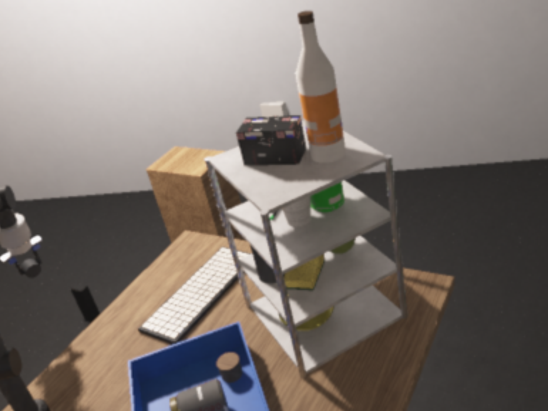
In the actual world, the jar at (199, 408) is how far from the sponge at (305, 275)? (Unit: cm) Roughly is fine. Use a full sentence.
The sponge at (305, 275) lies at a distance from the jar at (199, 408) of about 35 centimetres.
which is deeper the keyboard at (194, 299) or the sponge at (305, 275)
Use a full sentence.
Checking the keyboard at (194, 299) against the sponge at (305, 275), the farther from the camera turns out to be the keyboard.
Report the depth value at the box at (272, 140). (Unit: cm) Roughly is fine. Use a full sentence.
The box at (272, 140) has a depth from the camera of 121 centimetres.
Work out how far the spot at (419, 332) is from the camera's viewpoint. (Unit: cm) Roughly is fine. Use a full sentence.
Measured from the camera, the spot at (419, 332) is 137 centimetres away.
